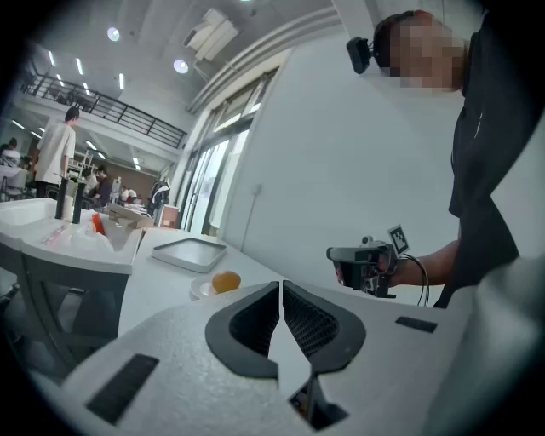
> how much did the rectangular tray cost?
can't tell from a photo
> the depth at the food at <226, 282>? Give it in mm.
357 millimetres
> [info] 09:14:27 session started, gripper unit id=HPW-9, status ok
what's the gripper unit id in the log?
the gripper unit id is HPW-9.
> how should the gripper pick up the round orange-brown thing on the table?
close the jaws gently around its sides so it doesn't get squashed.
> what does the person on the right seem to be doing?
using a hand-held device at a table
